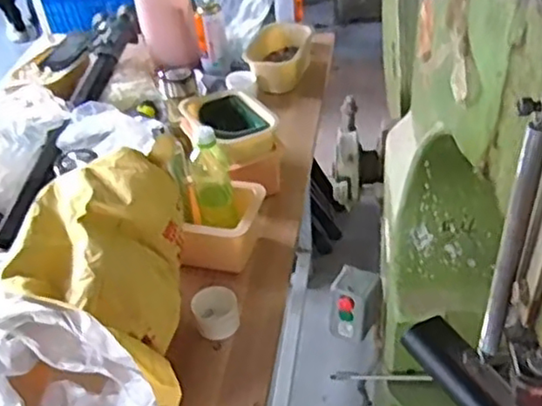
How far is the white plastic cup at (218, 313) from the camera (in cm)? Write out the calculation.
Edges: (215, 285), (215, 342)
True size: about 8.4 cm
Apparent size = 342 - 285 = 57 px
Focal length: about 640 px
Distance from the camera = focal length * true size / apparent size = 640 * 8.4 / 57 = 94.3 cm
